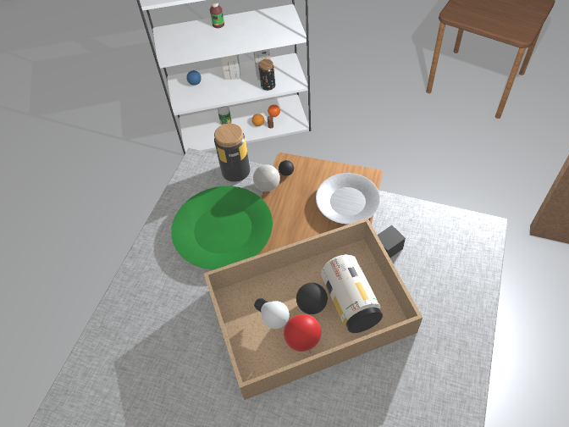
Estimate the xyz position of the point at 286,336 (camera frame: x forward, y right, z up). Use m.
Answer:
(1.087, 0.005, -0.245)

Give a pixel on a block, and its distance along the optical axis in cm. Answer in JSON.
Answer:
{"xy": [392, 241], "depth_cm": 121.6}

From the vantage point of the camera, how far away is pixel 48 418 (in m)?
1.082

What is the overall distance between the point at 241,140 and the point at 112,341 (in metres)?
0.531

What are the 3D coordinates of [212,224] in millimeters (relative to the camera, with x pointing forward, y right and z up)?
(1322, -171, -25)

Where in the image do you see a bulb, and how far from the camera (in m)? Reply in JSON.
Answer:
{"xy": [273, 313], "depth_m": 1.089}

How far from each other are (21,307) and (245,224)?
1.405 metres

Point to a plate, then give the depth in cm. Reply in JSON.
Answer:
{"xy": [221, 227], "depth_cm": 131.5}

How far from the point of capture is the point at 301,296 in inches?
44.63

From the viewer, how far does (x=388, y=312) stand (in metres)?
1.163

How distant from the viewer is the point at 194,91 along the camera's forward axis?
2.553 metres

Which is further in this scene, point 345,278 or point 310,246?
point 310,246

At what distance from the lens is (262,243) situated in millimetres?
1268

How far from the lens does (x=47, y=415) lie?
108.5 cm

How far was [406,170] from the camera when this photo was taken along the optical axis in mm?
2571

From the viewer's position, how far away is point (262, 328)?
115.9 centimetres

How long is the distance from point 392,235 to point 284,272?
0.257m

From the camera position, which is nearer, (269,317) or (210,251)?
(269,317)

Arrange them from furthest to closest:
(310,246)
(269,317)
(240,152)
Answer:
(240,152) → (310,246) → (269,317)

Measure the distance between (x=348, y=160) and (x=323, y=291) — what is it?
5.132 feet
